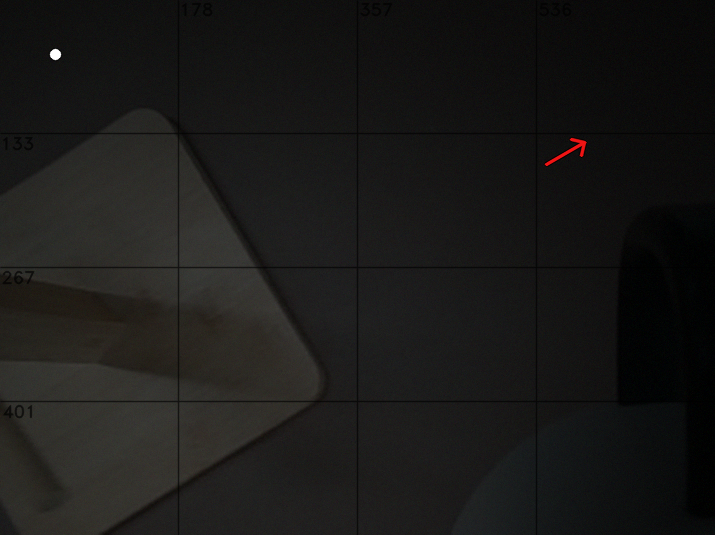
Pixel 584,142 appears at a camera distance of 42.0 centimetres.
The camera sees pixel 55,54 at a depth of 47.5 centimetres.
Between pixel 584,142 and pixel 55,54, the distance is 25.8 centimetres.
